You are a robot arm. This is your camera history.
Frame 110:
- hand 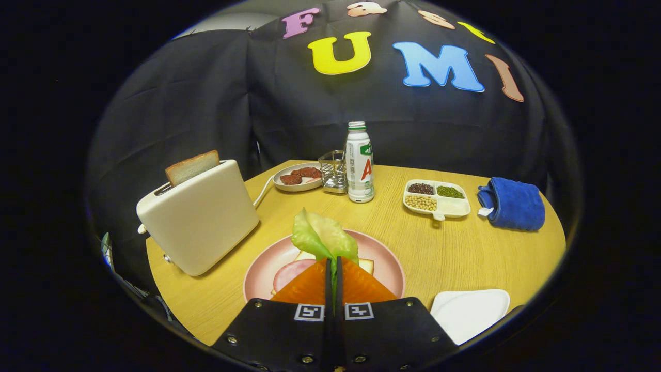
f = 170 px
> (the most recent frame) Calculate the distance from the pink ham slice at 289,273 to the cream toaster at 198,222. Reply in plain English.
About 7 inches.
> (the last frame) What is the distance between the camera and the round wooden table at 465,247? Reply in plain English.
About 8 inches.
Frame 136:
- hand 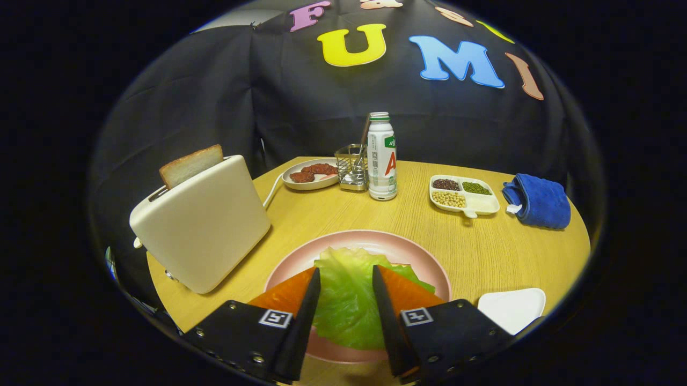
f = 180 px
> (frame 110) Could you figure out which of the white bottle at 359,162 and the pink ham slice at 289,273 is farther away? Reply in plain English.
The white bottle lies farther out.
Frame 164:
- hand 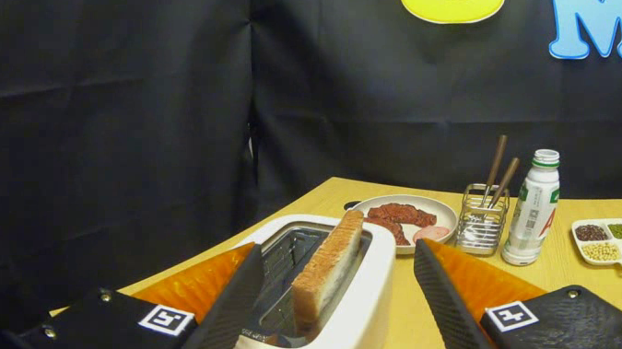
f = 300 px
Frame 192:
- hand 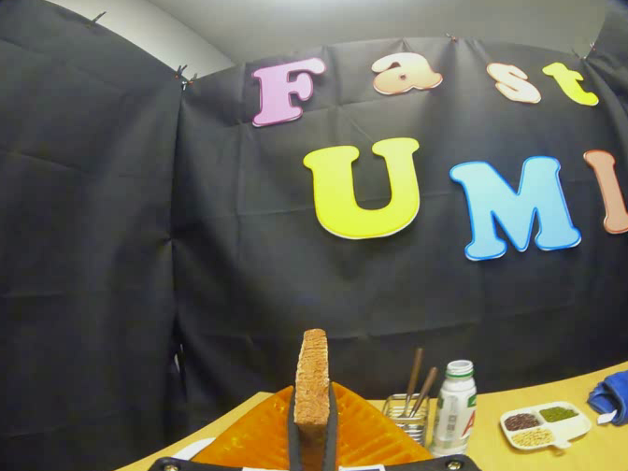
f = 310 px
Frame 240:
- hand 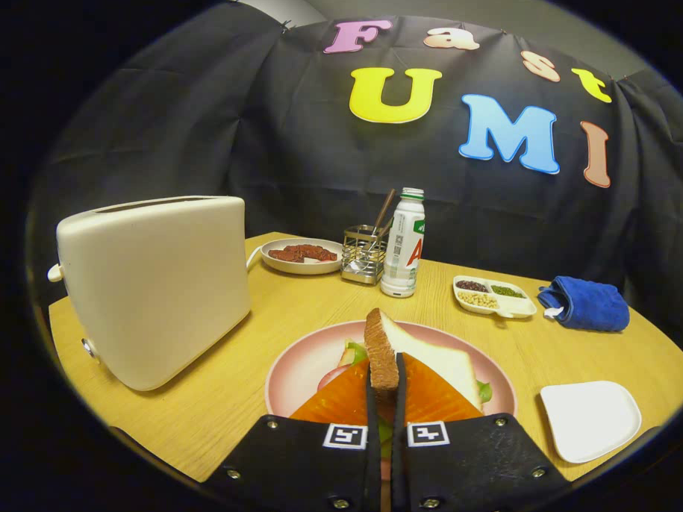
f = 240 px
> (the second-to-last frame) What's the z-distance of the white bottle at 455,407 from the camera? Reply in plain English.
Its depth is about 12 inches.
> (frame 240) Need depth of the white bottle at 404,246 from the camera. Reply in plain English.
About 15 inches from the camera.
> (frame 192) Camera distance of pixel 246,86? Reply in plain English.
It's about 40 inches away.
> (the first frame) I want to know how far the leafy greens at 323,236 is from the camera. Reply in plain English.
Roughly 6 inches.
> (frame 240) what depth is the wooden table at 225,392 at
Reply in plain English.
Close to 7 inches.
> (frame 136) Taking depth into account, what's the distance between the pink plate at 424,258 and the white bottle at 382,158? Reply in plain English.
Straight line: 8 inches.
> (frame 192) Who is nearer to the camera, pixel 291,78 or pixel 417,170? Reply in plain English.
That's pixel 417,170.
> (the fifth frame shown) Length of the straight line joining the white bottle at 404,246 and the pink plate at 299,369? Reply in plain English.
~10 inches
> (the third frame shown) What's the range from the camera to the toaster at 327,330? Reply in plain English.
About 6 inches from the camera.
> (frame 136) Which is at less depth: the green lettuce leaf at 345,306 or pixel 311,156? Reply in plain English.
That's the green lettuce leaf at 345,306.
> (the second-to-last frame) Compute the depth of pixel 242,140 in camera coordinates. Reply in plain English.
Estimated at 37 inches.
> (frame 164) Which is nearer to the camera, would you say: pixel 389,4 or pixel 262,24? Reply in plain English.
The nearer one is pixel 389,4.
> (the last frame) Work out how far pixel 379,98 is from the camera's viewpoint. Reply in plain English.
Its depth is about 26 inches.
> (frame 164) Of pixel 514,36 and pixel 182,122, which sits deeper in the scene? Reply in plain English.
Pixel 182,122 is the more distant one.
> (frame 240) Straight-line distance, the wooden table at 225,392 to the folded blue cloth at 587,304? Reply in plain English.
It's about 21 inches.
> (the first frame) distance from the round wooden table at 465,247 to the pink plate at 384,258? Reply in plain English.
About 6 inches, straight-line.
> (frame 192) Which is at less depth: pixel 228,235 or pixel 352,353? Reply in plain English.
The closer one is pixel 352,353.
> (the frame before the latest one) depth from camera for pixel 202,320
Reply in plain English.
32 inches or so.
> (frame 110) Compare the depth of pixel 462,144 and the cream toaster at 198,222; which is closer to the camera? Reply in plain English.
It looks like the cream toaster at 198,222 is nearer.
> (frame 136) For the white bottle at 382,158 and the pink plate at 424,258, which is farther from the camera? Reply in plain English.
Looks like the white bottle.
